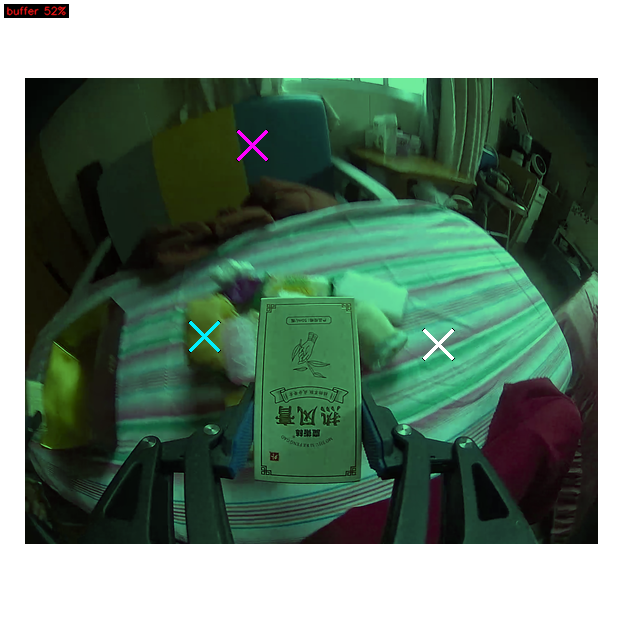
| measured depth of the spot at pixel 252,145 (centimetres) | 63.5 |
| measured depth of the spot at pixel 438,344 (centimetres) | 26.2 |
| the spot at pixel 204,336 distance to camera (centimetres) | 20.1 |
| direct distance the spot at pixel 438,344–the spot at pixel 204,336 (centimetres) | 28.8 |
